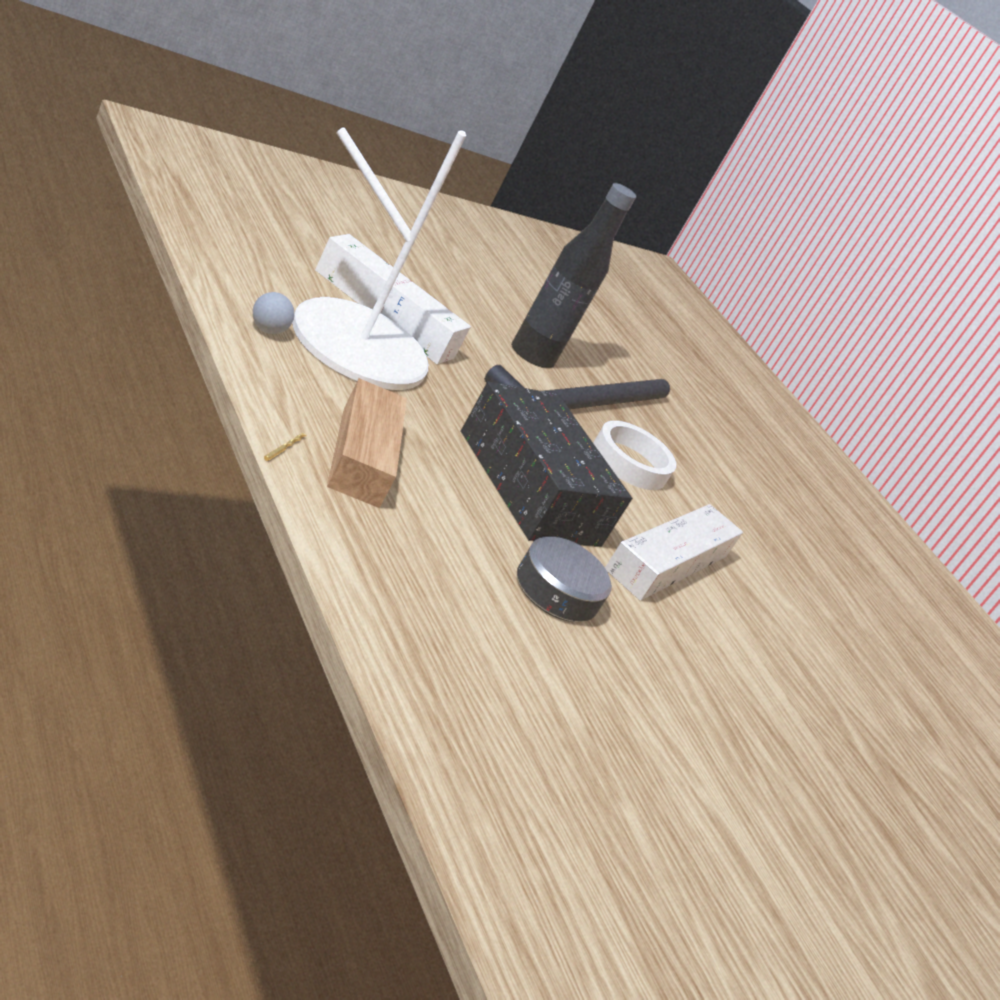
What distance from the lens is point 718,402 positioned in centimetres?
181.2

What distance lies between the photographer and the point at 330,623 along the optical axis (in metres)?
1.071

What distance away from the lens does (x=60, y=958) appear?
1770 millimetres

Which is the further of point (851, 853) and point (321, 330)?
point (321, 330)

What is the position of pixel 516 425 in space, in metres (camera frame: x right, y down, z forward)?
(0.016, -0.074, 1.338)

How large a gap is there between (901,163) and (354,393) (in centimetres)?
94.7

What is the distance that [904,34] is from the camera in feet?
6.135

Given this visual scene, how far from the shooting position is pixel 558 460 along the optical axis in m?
1.319

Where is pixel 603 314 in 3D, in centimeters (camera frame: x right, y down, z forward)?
(14.3, -25.6, 187.3)

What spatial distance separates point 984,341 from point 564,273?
559 mm

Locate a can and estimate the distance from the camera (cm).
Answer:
(564, 579), 121.4 cm

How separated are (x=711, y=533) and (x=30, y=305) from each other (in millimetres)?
2030

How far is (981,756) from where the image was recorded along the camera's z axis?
4.538 feet

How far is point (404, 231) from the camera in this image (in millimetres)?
1389

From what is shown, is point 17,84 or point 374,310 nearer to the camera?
point 374,310

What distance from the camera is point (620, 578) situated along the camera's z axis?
132.2 centimetres

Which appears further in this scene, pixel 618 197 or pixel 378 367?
pixel 618 197

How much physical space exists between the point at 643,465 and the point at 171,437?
1.556m
